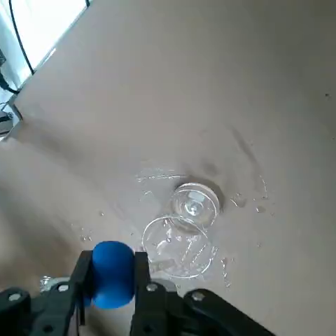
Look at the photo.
Tell me how far the end effector's fingertips are from the pipette at 113,275. Tell me briefly.
=> 25 millimeters, roughly.
